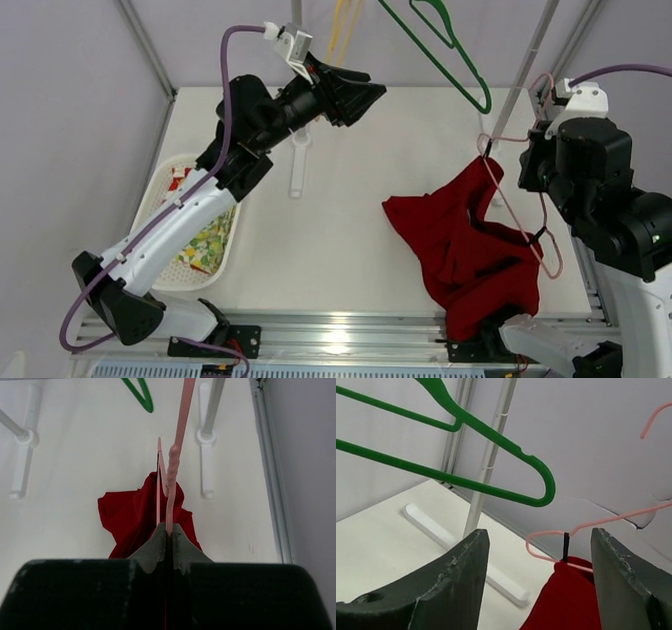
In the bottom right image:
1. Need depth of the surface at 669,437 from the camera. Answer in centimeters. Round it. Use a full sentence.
The camera sees the surface at 669,437 at a depth of 64cm.
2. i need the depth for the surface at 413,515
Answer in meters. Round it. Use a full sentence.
The camera is separated from the surface at 413,515 by 0.80m.
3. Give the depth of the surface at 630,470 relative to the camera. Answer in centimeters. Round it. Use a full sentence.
Looking through the camera, the surface at 630,470 is about 71cm away.
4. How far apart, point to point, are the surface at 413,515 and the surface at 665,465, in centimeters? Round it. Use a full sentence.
Measured in 3D, the distance from the surface at 413,515 to the surface at 665,465 is 57cm.
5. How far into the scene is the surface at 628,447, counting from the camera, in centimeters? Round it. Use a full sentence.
The distance between the lens and the surface at 628,447 is 69cm.
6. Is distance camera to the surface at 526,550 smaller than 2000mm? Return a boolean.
True
